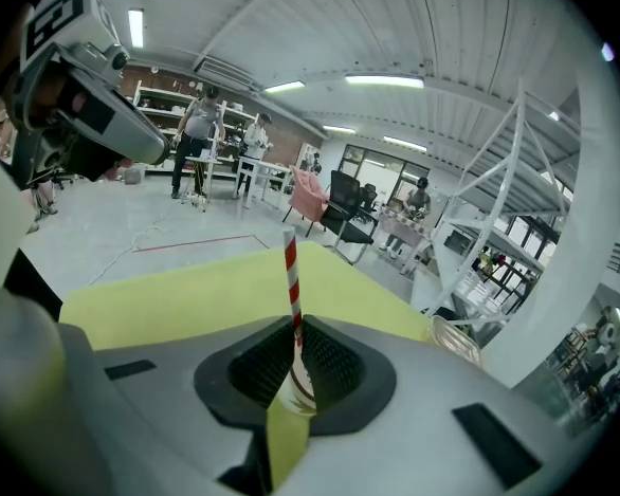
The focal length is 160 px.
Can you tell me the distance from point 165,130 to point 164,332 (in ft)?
15.900

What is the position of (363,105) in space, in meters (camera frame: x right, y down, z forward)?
(1.430, -3.595, 3.109)

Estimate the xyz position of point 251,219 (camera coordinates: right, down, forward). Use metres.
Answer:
(-0.897, -0.434, 2.312)

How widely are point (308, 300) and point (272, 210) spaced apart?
287.5cm

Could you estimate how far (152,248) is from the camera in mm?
1054

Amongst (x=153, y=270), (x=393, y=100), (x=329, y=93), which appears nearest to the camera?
(x=153, y=270)

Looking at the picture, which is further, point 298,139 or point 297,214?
point 298,139

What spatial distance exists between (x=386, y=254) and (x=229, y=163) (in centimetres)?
479.2

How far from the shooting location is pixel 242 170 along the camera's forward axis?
2.623 m

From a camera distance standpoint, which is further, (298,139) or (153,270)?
(298,139)

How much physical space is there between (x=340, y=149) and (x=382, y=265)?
203.25 inches

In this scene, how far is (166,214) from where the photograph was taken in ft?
5.142

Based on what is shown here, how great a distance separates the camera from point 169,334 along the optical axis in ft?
0.506

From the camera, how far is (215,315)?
0.690ft

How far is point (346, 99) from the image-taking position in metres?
3.123

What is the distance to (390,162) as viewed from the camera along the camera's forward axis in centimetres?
499.3

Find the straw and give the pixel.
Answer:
(292, 270)

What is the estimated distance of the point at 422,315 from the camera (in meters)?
0.370
